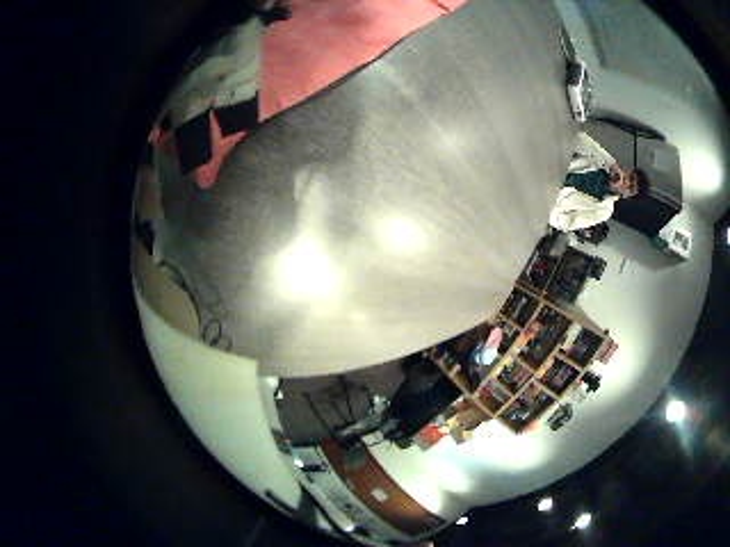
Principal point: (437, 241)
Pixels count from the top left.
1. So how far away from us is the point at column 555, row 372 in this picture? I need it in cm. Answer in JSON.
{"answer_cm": 128.7}
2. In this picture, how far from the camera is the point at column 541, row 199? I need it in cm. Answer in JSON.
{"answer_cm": 37.3}
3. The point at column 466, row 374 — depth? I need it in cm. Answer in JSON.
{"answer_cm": 115.8}
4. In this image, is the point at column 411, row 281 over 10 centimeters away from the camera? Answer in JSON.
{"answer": true}
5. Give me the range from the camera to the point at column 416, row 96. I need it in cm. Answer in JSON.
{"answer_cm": 11.1}
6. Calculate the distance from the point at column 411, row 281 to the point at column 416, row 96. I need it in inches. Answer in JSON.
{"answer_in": 7.2}
